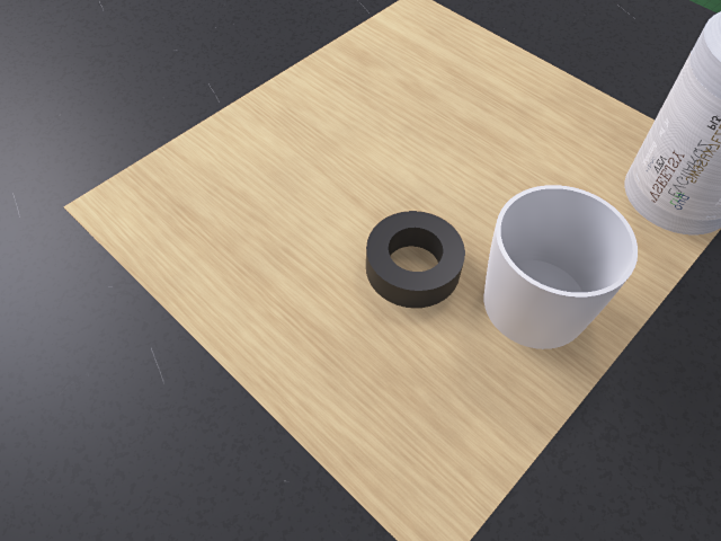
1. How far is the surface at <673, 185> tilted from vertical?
roughly 0°
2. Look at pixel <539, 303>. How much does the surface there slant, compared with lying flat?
roughly 87°
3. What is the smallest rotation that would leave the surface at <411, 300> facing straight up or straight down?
roughly 90°
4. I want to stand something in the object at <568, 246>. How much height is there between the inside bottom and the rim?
roughly 5.9cm
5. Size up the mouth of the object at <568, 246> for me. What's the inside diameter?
roughly 6.5cm
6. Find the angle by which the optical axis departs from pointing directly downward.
roughly 34°
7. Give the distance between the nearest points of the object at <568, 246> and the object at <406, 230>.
roughly 1.4cm
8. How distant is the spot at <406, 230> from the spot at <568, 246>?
roughly 9.4cm
